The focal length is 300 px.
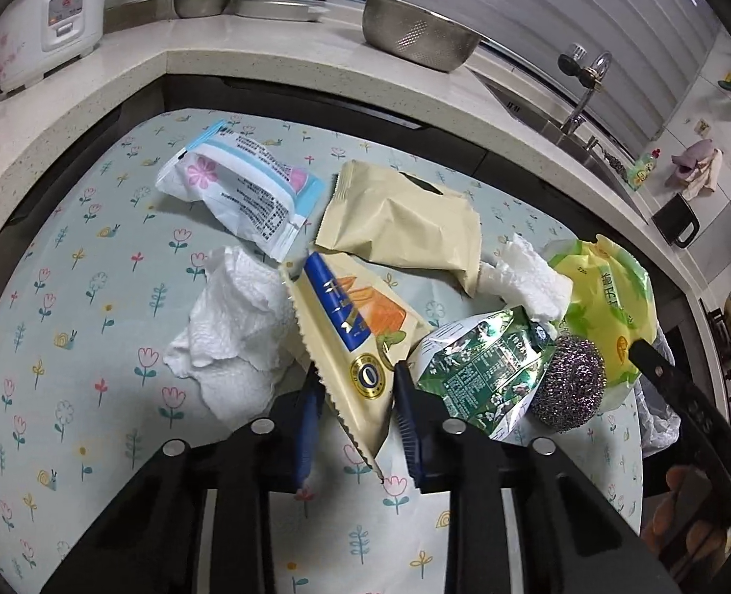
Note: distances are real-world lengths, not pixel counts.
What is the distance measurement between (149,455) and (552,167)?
570 mm

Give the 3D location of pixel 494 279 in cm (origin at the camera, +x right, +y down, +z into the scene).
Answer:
(9.8, -1.3, 21.4)

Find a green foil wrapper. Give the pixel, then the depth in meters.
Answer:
[484,370], 0.174 meters

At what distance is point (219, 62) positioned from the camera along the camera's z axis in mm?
271

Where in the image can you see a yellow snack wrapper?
(352,325)

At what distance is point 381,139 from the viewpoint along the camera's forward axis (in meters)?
0.378

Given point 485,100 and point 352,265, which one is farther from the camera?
point 485,100

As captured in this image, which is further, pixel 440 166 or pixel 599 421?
pixel 440 166

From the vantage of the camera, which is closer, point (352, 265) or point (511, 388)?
point (511, 388)

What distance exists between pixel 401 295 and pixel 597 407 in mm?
190

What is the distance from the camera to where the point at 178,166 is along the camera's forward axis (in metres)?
0.171

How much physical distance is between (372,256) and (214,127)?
164 millimetres

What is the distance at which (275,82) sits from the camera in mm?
308

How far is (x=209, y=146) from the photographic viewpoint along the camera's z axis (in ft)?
0.564

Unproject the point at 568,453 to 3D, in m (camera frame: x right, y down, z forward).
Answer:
(0.173, 0.134, 0.187)

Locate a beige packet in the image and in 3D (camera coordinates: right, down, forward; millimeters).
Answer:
[401, 218], at (27, -59, 221)

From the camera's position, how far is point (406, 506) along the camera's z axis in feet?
0.467

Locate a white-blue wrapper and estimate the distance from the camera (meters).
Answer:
(239, 188), 0.186 meters

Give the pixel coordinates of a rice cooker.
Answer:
(48,26)

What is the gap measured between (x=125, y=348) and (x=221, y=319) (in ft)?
0.246

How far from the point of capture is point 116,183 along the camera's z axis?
199 millimetres

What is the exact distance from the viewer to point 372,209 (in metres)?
0.217
